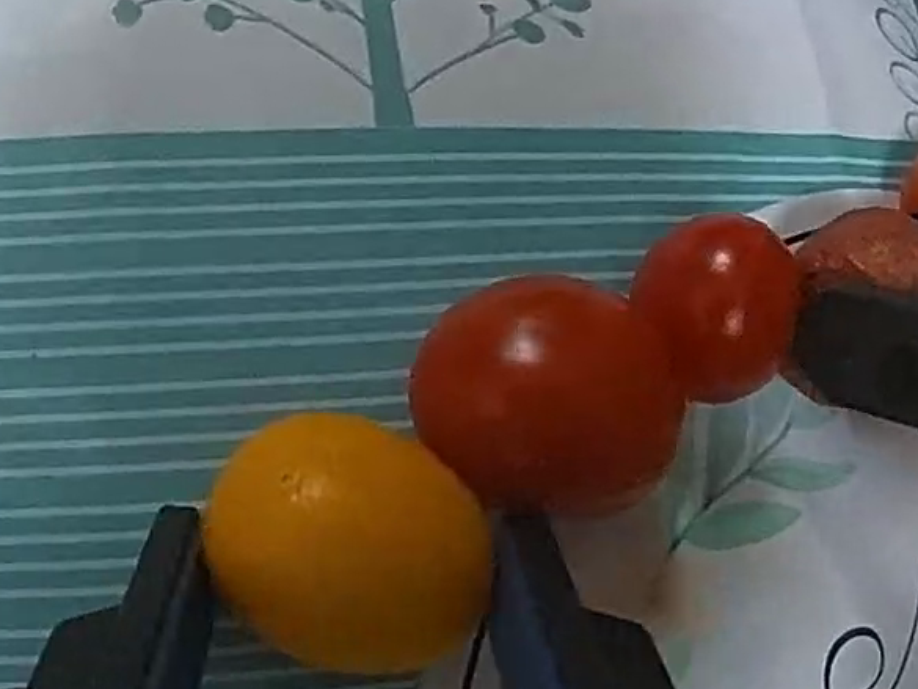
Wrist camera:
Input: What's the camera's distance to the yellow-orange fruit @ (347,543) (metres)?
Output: 0.100m.
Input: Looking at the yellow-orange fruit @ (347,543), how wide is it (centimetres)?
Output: 3.3cm.
